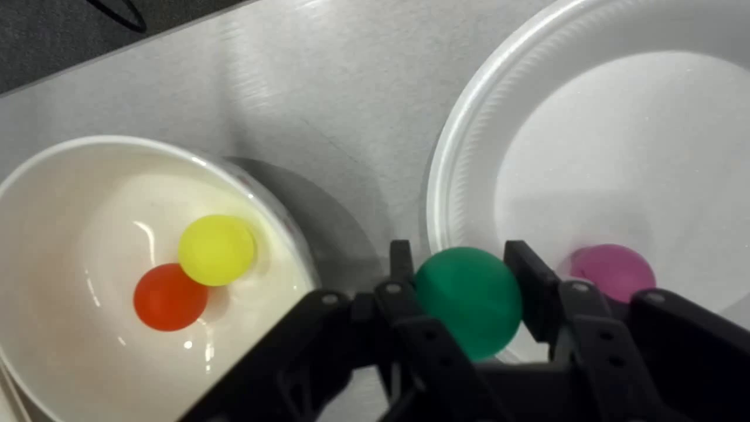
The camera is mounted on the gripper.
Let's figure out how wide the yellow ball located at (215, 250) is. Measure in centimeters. 4 cm
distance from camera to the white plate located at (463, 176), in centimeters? 23 cm
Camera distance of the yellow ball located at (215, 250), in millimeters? 236 mm
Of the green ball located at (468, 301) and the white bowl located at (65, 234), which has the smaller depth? the green ball
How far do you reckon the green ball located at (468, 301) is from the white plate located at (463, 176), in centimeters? 10 cm
